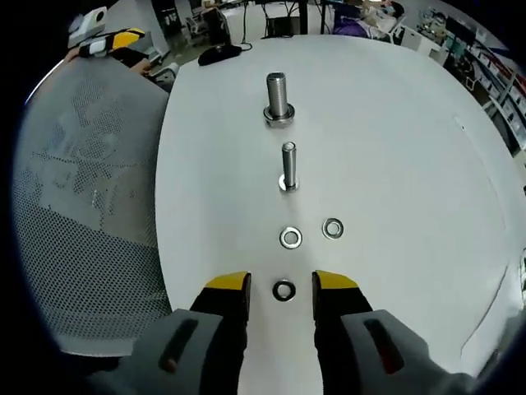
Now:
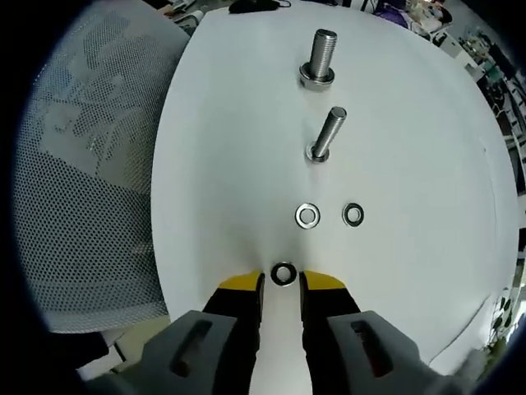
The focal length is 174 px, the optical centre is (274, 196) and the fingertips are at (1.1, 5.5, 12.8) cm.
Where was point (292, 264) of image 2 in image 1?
[289, 281]
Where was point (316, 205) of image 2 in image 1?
[296, 227]
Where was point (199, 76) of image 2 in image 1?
[182, 131]
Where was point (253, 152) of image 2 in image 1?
[235, 193]
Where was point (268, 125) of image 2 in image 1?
[244, 167]
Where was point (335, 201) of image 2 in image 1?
[314, 220]
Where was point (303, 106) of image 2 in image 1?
[272, 143]
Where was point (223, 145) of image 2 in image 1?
[210, 191]
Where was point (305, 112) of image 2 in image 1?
[274, 148]
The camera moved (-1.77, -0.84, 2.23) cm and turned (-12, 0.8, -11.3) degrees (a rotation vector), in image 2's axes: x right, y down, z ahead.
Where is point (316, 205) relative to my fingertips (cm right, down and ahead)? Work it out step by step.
In image 1: (296, 227)
Lens distortion: small
With the camera's turn undone = (296, 227) rotated by (12, -0.8, 11.3) degrees = (290, 194)
Shift in x = 290 - 316 = -26 px
Pixels from centre = 290 - 274 = 16 px
Depth = (focal length * move right - pixels from centre * move ahead) / shift = (174 * (-1.77) - 16 * 2.23) / (-26) = (-307.98 - 35.68) / (-26) = -343.66 / (-26) = 13.2 cm
Right of the camera = (x - centre x) * depth / focal length = (316 - 274) * 13.2 / 174 = 3.2 cm
Down from the camera = (y - centre y) * depth / focal length = (205 - 196) * 13.2 / 174 = 0.7 cm
From the fingertips = (right, down, depth) - fingertips = (3.2, 0.7, 13.2) - (1.1, 5.5, 12.8) = (2.1, -4.8, 0.4) cm
Between the fingers? no
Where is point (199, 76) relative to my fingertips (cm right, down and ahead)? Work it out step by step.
In image 1: (182, 131)
Lens distortion: too large to triangulate
Depth: about 16.5 cm
Right of the camera: about -9.5 cm
Down from the camera: about -15.2 cm
From the fingertips = (right, down, depth) - fingertips = (-9.5, -15.2, 16.5) - (1.1, 5.5, 12.8) = (-10.6, -20.7, 3.7) cm
Between the fingers? no
